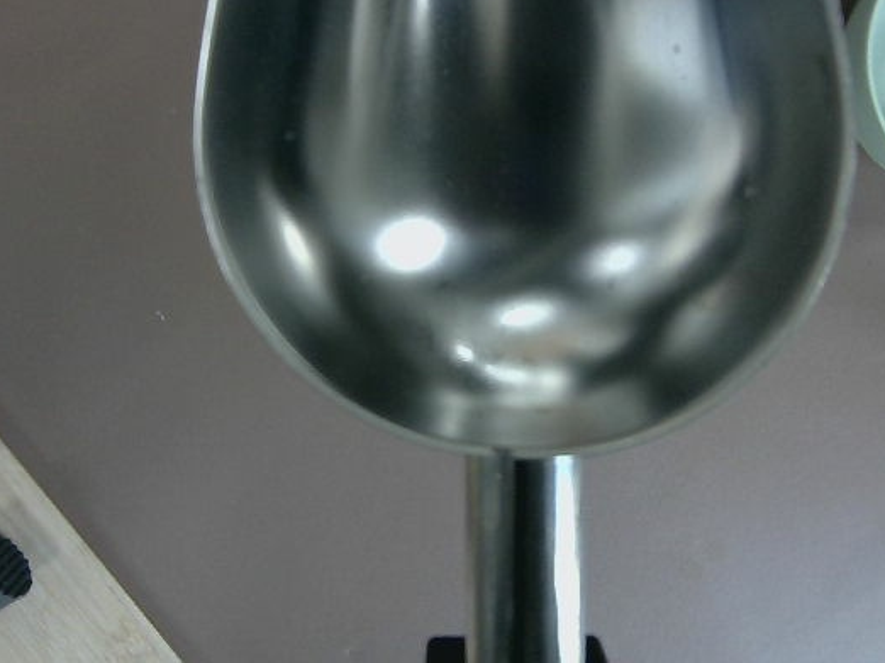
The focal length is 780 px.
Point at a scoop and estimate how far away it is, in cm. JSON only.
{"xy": [524, 141], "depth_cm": 15.5}
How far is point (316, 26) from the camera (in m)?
0.15
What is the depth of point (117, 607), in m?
0.36
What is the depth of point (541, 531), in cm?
11.4
